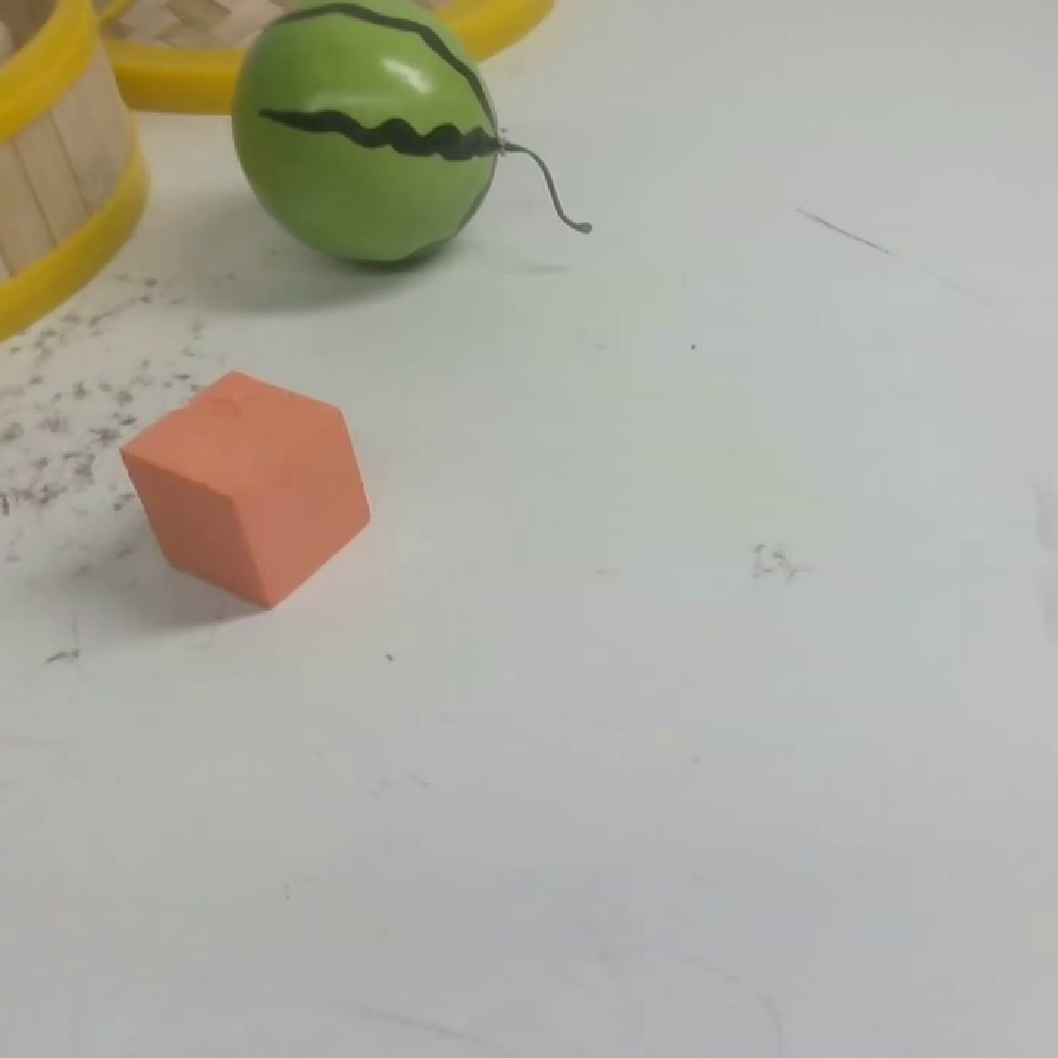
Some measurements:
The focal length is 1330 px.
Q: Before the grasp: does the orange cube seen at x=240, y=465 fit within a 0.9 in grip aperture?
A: No
